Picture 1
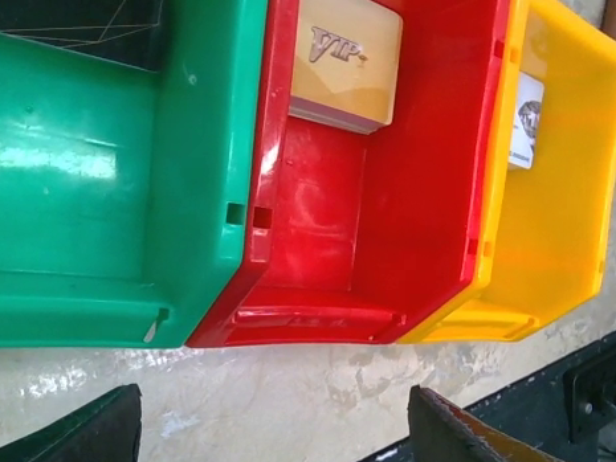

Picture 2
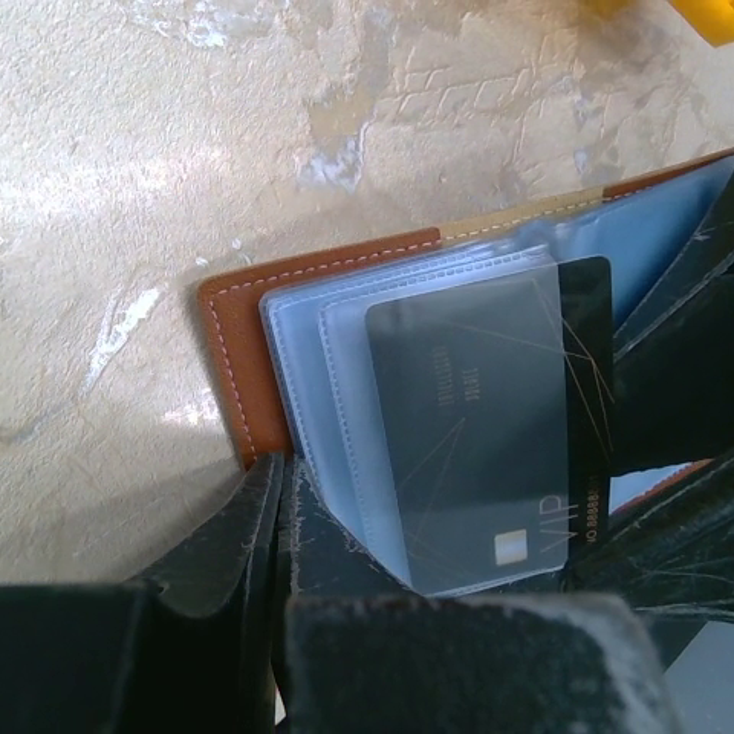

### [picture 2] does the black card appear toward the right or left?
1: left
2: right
2

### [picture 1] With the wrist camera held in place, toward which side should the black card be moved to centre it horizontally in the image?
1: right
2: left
1

